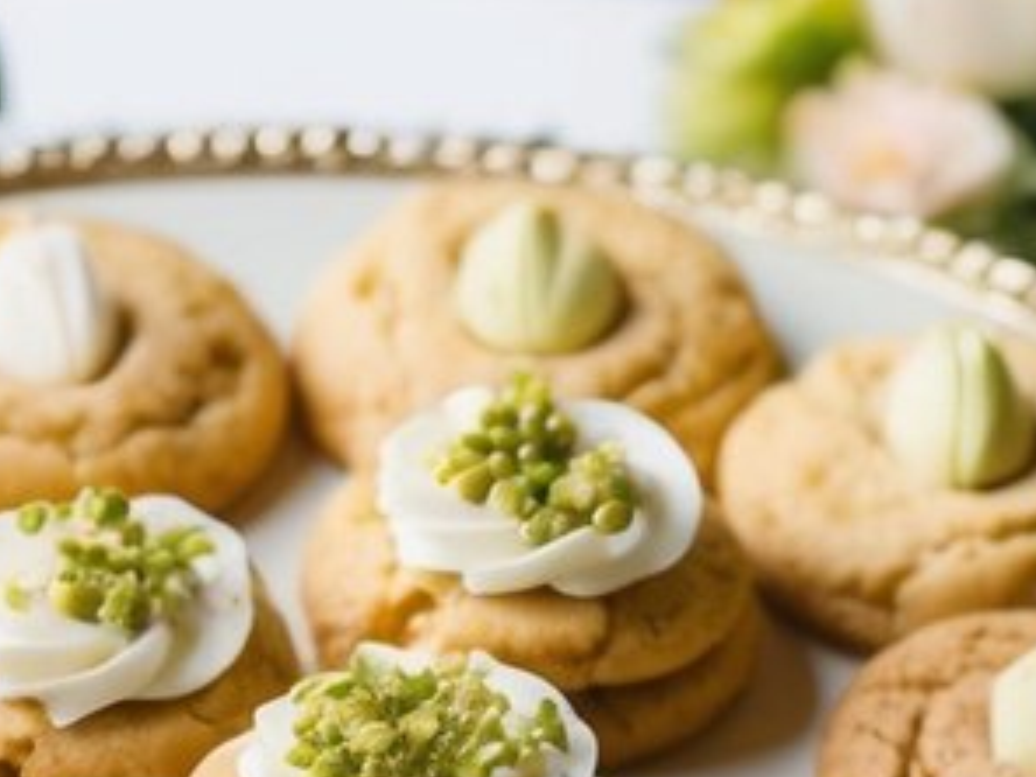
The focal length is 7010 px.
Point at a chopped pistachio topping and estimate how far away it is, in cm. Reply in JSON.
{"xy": [411, 729], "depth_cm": 95.2}
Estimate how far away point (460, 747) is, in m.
0.950
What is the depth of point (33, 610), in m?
0.987
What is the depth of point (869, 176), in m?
1.150
